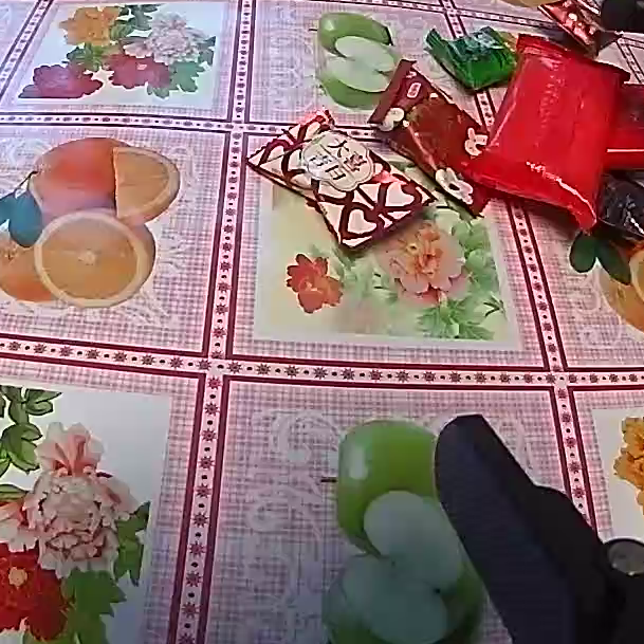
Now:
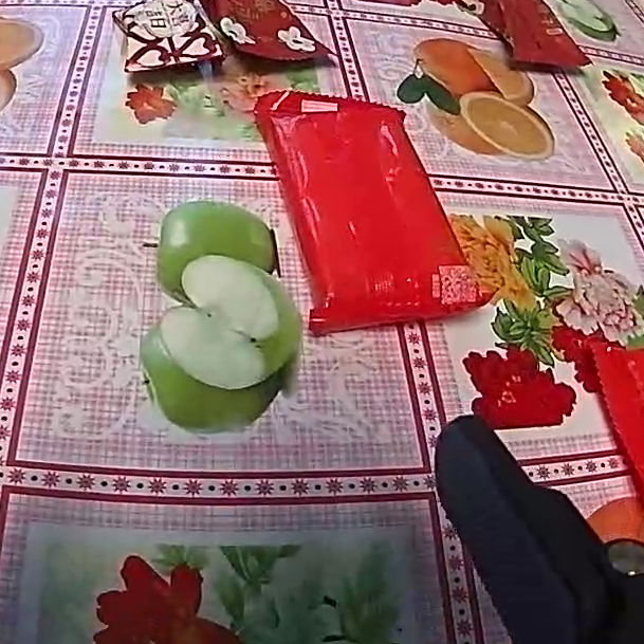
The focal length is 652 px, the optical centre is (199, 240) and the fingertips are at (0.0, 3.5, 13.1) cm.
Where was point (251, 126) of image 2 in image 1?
[426, 315]
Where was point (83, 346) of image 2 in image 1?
[261, 605]
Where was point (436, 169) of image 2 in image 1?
[611, 361]
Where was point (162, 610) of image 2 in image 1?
out of view
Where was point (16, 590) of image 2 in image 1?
out of view
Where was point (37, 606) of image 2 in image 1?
out of view
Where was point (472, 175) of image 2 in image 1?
out of view
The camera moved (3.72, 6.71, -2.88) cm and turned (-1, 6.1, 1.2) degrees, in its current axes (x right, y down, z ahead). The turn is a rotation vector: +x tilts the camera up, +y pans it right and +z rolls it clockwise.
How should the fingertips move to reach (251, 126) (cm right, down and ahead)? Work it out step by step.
Match in image 1: (426, 315)
Lens distortion: small
With the camera's turn undone = (426, 315) rotated by (1, -6.1, -1.2) degrees = (352, 297)
Shift in y = 297 - 126 = 171 px
Pixels from centre = 297 - 240 = 57 px
Depth = (focal length × move down - pixels from centre × move ahead) / shift = (652 × 6.71 - 57 × (-2.88)) / 171 = (4374.92 - (-164.16)) / 171 = 4539.08 / 171 = 26.5 cm
Right of the camera = (x - centre x) × depth / focal length = (251 - 199) × 26.5 / 652 = 2.1 cm
Down from the camera = (y - centre y) × depth / focal length = (126 - 240) × 26.5 / 652 = -4.6 cm
Offset = (right, down, depth) - fingertips = (2.1, -4.6, 26.5) - (0.0, 3.5, 13.1) = (2.1, -8.1, 13.4) cm
Would the fingertips close on that exact spot? no
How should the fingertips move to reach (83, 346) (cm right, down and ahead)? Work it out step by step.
Match in image 1: (261, 605)
Lens distortion: too large to triangulate
Estimated depth ≈ 19.3 cm
Right of the camera = (x - centre x) × depth / focal length = (83 - 199) × 19.3 / 652 = -3.4 cm
Down from the camera = (y - centre y) × depth / focal length = (346 - 240) × 19.3 / 652 = 3.1 cm
Offset = (right, down, depth) - fingertips = (-3.4, 3.1, 19.3) - (0.0, 3.5, 13.1) = (-3.4, -0.4, 6.2) cm
Would the fingertips close on that exact spot? no
